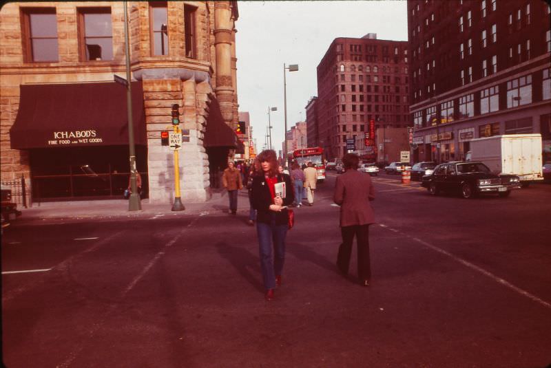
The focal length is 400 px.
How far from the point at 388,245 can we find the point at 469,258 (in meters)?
1.76

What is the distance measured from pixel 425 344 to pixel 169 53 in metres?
18.1

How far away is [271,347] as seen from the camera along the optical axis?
4027 mm

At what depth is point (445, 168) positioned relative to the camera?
1952 cm

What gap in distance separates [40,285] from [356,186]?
16.9ft

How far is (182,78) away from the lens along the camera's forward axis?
1917 cm

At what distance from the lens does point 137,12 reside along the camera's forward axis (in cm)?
1870

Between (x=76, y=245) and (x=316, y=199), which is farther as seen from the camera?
(x=316, y=199)

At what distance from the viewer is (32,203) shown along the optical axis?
19578 mm

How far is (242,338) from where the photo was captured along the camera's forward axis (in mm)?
4238

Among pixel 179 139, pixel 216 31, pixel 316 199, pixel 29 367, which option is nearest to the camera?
pixel 29 367

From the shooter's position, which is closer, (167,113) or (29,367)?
(29,367)

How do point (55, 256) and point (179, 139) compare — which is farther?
point (179, 139)

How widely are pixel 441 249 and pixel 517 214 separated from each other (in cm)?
587

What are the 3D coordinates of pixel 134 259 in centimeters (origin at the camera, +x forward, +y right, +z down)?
(805, -282, 151)

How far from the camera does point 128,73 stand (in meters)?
16.6

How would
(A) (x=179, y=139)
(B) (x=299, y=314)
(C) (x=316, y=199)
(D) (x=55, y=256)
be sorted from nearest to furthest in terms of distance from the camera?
(B) (x=299, y=314)
(D) (x=55, y=256)
(A) (x=179, y=139)
(C) (x=316, y=199)

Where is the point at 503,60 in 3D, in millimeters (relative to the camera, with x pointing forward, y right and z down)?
(41688, 23578, -12841)

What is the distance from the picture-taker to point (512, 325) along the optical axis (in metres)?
4.36

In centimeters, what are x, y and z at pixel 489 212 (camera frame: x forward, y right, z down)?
(1297, 689, 93)

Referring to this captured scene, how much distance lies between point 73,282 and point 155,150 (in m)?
13.1

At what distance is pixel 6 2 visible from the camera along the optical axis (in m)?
2.13

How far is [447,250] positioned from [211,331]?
5440 mm
